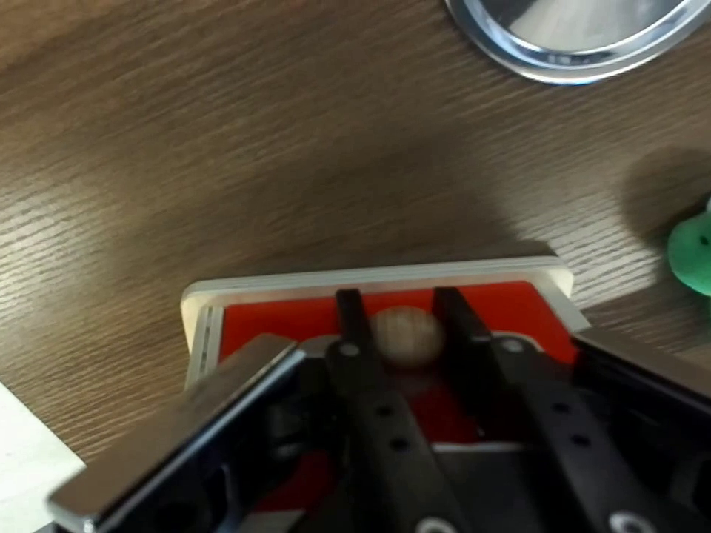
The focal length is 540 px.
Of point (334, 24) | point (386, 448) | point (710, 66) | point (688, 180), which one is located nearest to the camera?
point (386, 448)

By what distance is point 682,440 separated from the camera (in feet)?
0.346

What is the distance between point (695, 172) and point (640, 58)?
0.054 meters

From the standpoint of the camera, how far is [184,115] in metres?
0.171

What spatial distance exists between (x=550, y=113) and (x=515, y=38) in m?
0.031

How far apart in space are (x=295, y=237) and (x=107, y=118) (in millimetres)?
75

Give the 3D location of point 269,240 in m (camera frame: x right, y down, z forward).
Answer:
(-0.032, -0.009, 0.199)

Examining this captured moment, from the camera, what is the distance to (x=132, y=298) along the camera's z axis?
0.677 ft

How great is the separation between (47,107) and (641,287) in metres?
0.230

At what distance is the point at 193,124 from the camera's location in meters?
0.173

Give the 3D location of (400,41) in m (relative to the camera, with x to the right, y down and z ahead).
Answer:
(0.013, -0.068, 0.166)

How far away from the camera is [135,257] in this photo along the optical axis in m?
0.197

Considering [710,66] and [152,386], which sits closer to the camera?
[710,66]

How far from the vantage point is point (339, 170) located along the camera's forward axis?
0.614ft

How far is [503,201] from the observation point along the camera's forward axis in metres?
0.201

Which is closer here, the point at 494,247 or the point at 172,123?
the point at 172,123

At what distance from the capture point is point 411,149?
0.610 feet
